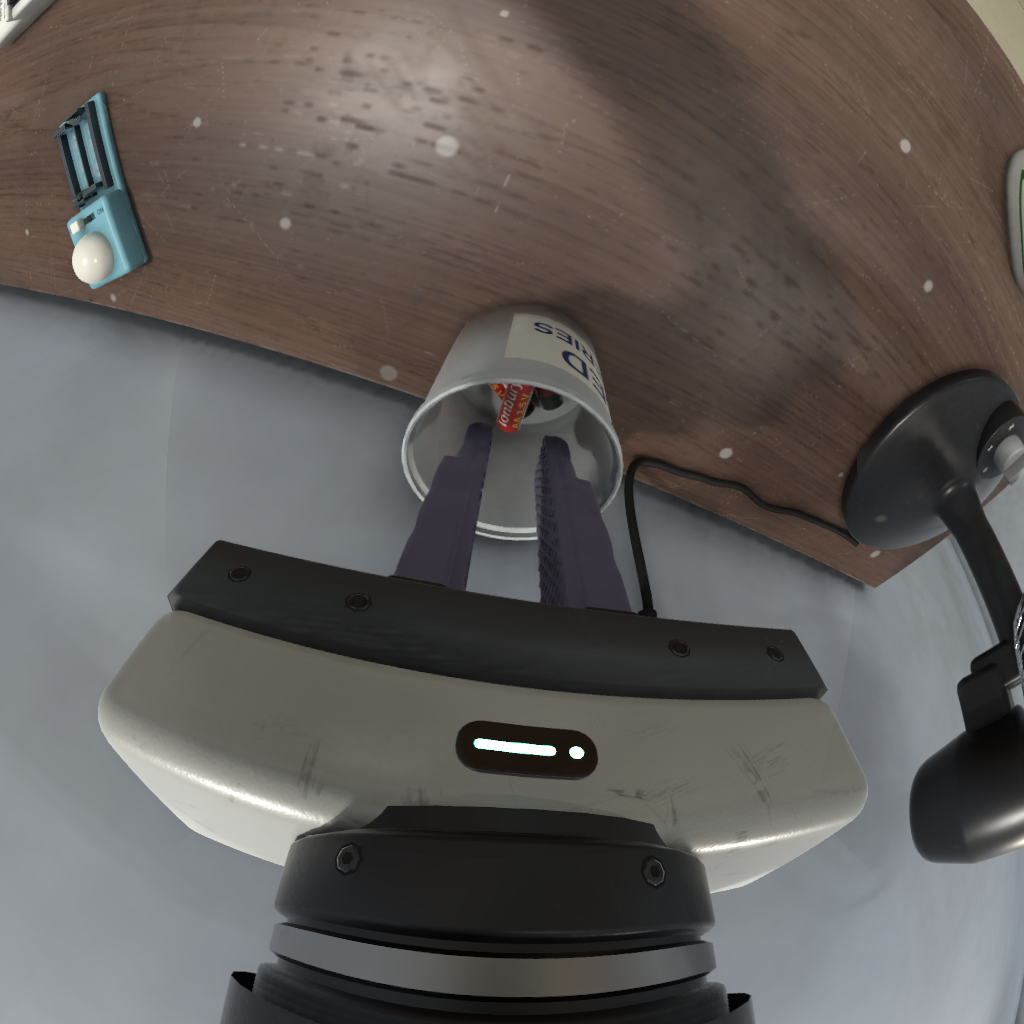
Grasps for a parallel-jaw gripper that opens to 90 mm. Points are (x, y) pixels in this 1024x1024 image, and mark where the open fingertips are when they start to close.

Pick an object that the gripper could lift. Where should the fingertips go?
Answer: [[72, 208], [126, 170]]

